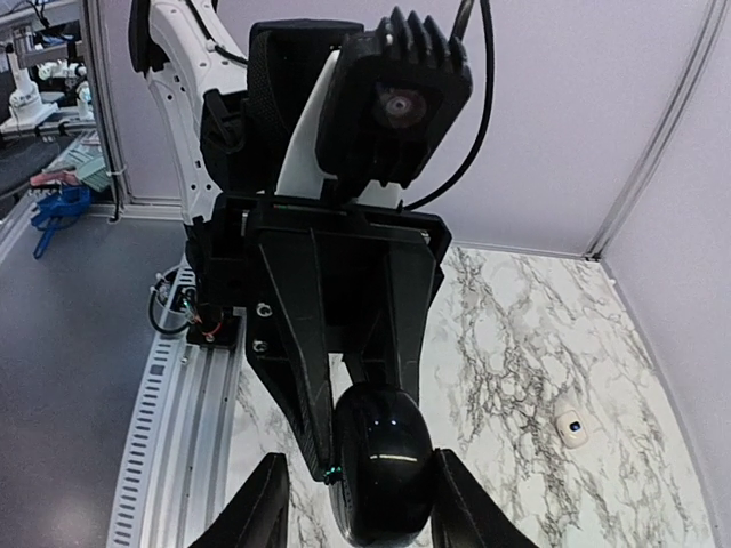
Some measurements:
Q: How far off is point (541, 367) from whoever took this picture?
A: 54.2 cm
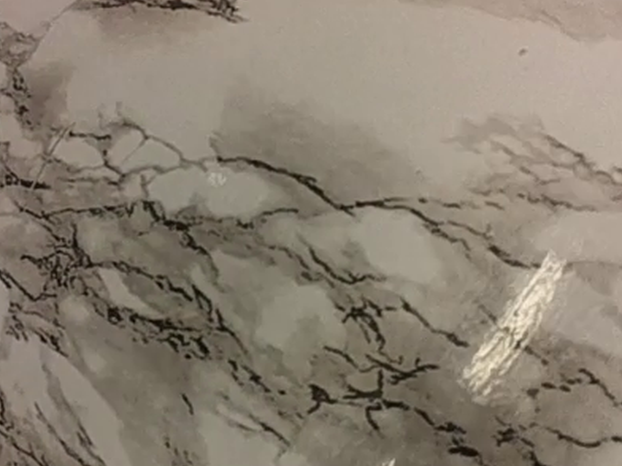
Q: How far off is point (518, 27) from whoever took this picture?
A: 12.7 cm
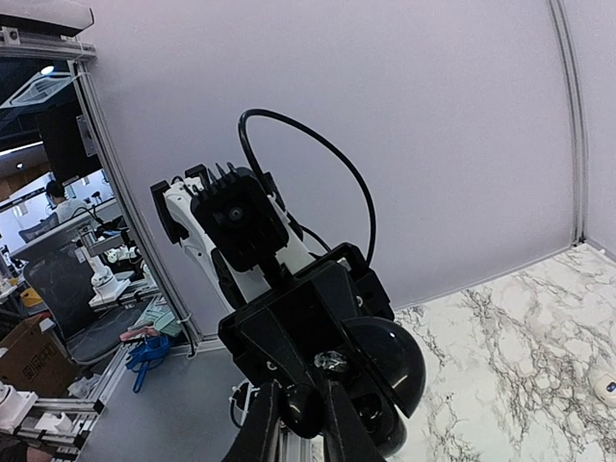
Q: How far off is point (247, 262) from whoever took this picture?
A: 17.1 cm
